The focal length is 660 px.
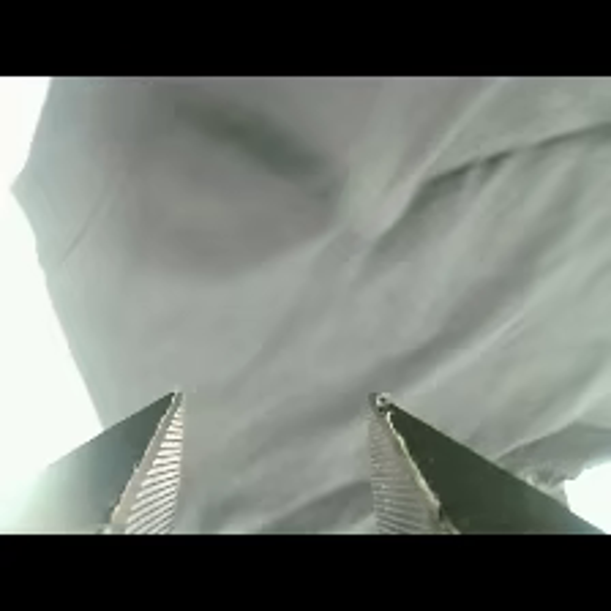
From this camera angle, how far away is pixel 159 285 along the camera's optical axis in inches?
8.99

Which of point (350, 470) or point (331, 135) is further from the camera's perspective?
point (350, 470)

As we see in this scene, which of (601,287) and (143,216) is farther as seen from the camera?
(601,287)

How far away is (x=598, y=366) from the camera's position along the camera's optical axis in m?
0.36

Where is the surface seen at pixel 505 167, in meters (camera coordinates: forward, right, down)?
(0.253, 0.086, -0.058)

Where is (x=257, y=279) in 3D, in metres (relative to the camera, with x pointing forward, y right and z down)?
(0.239, -0.010, -0.013)

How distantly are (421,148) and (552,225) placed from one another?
0.09 m

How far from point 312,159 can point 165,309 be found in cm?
7.4

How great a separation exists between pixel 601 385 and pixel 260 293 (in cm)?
23.0

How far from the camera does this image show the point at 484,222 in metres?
0.27

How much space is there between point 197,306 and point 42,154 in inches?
2.97

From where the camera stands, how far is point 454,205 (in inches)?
10.02

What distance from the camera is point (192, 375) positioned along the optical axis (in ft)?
0.84

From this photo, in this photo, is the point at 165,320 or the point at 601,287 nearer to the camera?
the point at 165,320

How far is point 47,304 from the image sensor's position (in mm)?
222

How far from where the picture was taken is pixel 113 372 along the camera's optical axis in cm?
24.4

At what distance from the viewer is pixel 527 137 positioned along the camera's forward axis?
24.9cm

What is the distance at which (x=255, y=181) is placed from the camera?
0.22 m

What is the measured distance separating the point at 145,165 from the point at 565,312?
21.9cm

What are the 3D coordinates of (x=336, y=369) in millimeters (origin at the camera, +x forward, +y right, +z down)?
(280, 22, 23)

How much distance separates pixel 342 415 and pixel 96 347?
0.384 ft
